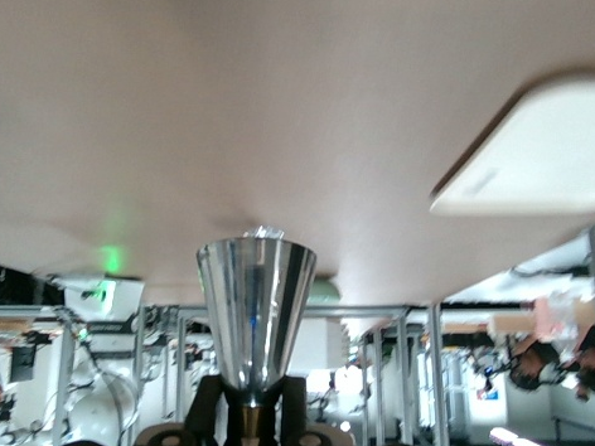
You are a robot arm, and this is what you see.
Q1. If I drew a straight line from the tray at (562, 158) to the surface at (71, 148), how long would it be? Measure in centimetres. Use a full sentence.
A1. The vector from the tray at (562, 158) to the surface at (71, 148) has a length of 48.3 cm.

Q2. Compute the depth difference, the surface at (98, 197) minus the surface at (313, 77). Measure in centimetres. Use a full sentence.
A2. How much farther the surface at (98, 197) is than the surface at (313, 77) from the camera: 25.7 cm.

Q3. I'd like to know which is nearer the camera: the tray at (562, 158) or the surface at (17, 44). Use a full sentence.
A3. Of the tray at (562, 158) and the surface at (17, 44), the one in front from the camera's view is the surface at (17, 44).

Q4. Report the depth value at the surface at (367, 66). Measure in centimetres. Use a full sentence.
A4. The surface at (367, 66) appears at a camera distance of 34.0 cm.

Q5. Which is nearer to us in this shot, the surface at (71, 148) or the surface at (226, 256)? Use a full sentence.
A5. Comparing the surface at (71, 148) and the surface at (226, 256), the smaller distance from the camera belongs to the surface at (226, 256).

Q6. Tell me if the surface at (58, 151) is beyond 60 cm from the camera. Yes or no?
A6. no

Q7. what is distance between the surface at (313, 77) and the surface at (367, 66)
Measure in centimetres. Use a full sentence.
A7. The segment joining the surface at (313, 77) and the surface at (367, 66) has a length of 3.9 cm.

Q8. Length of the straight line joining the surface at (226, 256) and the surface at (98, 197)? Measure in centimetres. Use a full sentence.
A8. The distance of the surface at (226, 256) from the surface at (98, 197) is about 51.4 cm.

